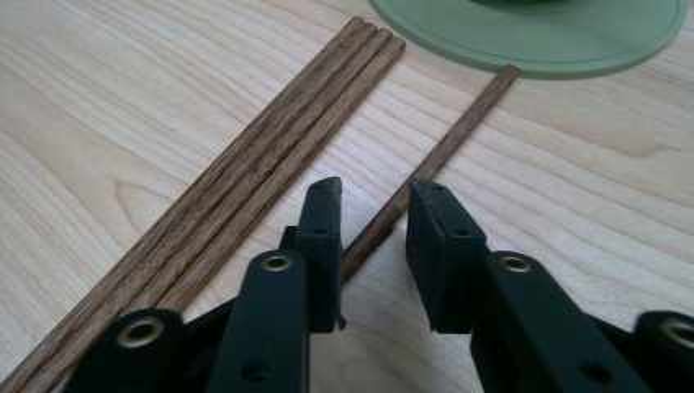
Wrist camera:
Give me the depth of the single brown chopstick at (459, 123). about 0.136 m
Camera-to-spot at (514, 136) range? about 0.134 m
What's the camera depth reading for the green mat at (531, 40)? about 0.156 m
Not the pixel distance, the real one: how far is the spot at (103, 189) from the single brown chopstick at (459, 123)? about 0.131 m
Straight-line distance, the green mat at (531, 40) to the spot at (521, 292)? about 0.138 m
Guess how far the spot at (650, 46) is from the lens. about 0.153 m
